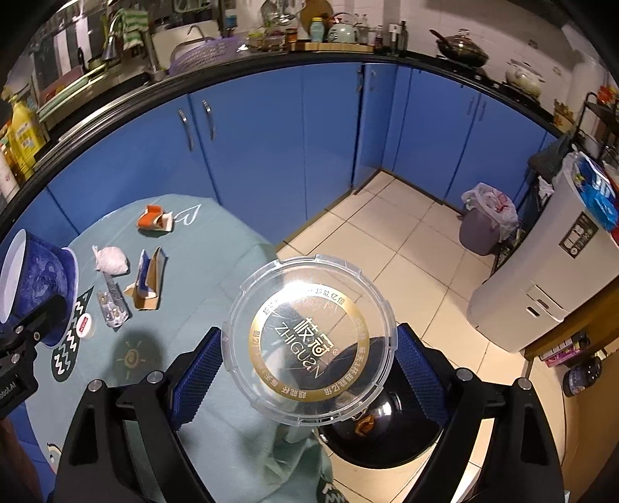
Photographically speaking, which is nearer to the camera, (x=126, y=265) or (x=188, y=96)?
(x=126, y=265)

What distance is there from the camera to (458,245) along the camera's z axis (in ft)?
3.550

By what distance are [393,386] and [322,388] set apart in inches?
19.56

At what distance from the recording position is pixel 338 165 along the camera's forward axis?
103.1 centimetres

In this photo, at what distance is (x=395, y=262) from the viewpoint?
1.023m

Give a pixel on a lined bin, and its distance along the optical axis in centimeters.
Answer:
[486, 223], 88.6 centimeters

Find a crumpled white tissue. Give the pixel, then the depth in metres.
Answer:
[111, 259], 0.260 metres

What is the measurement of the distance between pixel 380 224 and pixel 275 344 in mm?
1146

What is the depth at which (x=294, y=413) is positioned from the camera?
0.307 feet

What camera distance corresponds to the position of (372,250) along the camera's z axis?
1.067 metres

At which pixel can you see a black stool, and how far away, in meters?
[387,430], 0.435 meters

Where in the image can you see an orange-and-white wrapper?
(155, 219)

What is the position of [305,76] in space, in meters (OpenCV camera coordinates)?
(-0.013, -0.586, 0.580)

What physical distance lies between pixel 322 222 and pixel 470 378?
113.2 centimetres

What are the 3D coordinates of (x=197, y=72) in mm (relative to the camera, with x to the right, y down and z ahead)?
(-257, -440, 371)

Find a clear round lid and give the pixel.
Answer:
(312, 341)

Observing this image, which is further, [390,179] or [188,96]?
[390,179]

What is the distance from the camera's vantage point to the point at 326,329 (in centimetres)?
10.9

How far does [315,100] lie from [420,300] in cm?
87.4

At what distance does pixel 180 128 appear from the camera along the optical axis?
424mm

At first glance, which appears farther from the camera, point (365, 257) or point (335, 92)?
point (365, 257)

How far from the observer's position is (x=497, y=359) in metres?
0.716
